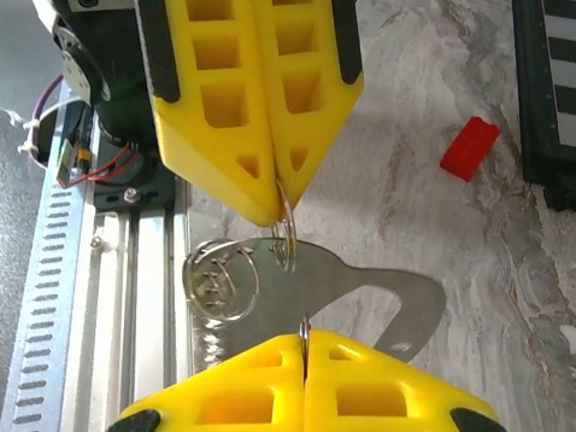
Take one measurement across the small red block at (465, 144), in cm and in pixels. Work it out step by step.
Physical size: about 3.2 cm
Edge pixels: (455, 138), (485, 157)
Size in pixels = sqrt((485 - 455)^2 + (157 - 138)^2) = 36 px
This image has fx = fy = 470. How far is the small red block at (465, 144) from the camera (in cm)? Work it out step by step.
Distance = focal length * physical size / size in pixels = 470 * 3.2 / 36 = 41.8 cm
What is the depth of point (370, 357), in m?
0.079
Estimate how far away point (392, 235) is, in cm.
41.1
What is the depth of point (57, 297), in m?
0.371
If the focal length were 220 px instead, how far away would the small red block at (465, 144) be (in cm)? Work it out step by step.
Distance = focal length * physical size / size in pixels = 220 * 3.2 / 36 = 19.6 cm
